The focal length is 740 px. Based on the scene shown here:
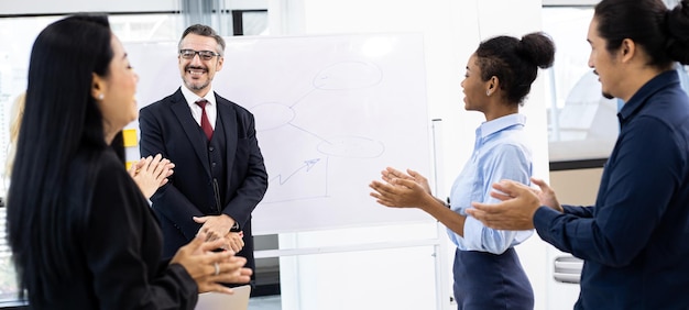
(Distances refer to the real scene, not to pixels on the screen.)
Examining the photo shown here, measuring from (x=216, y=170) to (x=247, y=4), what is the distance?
2.95 m

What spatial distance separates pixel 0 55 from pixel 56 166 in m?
4.45

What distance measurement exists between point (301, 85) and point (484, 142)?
4.40ft

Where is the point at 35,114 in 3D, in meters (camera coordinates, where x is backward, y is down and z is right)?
(-1.29, -0.07, -0.54)

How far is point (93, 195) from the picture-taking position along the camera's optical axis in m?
1.25

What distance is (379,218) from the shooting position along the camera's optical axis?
3525mm

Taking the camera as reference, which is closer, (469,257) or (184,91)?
(469,257)

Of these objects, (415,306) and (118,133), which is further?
(415,306)

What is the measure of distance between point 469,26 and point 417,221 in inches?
47.7

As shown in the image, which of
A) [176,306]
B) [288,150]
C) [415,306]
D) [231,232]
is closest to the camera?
[176,306]

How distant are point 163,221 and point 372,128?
111 centimetres

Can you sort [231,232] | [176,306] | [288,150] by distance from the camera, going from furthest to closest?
1. [288,150]
2. [231,232]
3. [176,306]

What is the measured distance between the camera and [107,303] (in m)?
1.27

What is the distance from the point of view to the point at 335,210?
3.48 m

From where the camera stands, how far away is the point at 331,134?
137 inches

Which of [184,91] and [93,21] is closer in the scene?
[93,21]

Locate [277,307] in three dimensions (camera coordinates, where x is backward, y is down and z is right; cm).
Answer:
(-567, 117, -51)

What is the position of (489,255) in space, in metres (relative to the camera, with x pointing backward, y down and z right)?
(-2.22, 0.30, 0.44)

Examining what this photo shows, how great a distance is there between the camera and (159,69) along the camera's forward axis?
3.39 meters

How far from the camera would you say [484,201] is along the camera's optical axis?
2201mm

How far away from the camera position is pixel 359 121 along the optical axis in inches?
137

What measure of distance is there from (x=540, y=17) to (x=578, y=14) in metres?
1.67

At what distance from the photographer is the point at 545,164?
13.7ft
